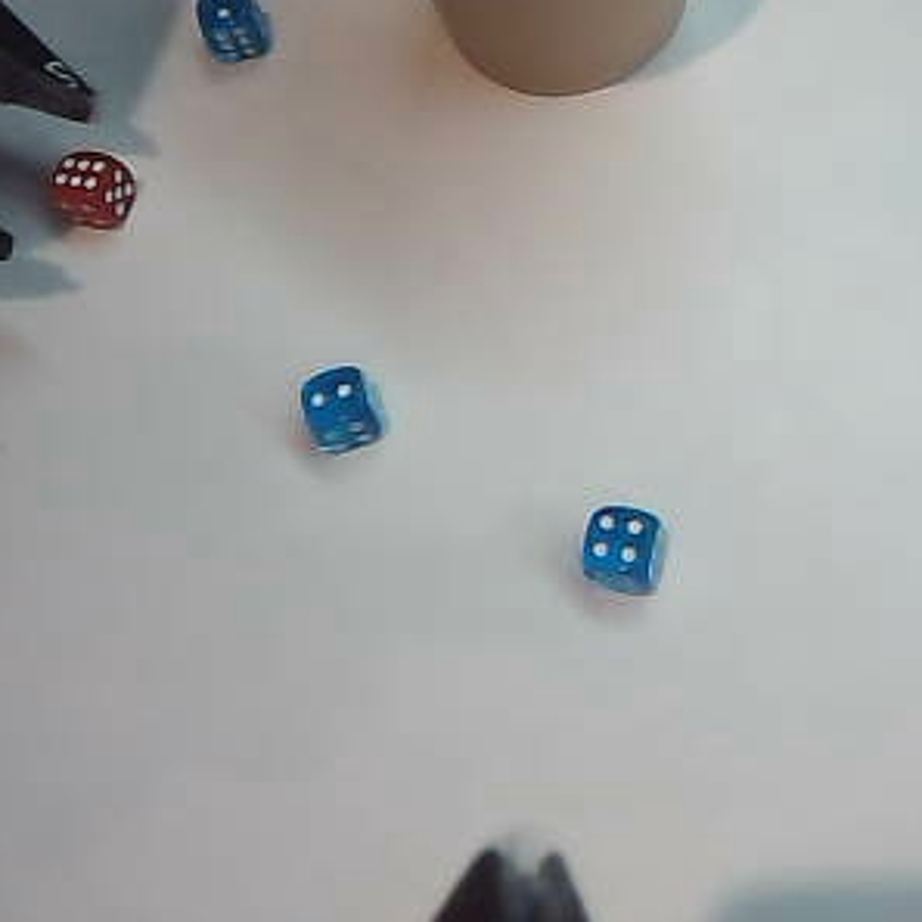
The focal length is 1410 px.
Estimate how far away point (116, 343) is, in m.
0.278
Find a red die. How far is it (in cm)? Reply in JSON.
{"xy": [91, 184], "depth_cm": 28.3}
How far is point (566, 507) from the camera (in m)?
0.250
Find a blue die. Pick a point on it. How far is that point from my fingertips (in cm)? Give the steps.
Where the fingertips would meet: pixel (519, 855), depth ≈ 9.6 cm
Blue die: pixel (622, 535), depth ≈ 23.4 cm
Forward = object depth − fingertip depth = 23.4 − 9.6 = 13.8 cm
Right of the fingertips ≈ 0.4 cm
Down from the fingertips ≈ 0.1 cm
Distance = √(forward² + right² + down²) = √(13.8² + 0.4² + 0.1²) = 13.8 cm
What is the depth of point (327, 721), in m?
0.237
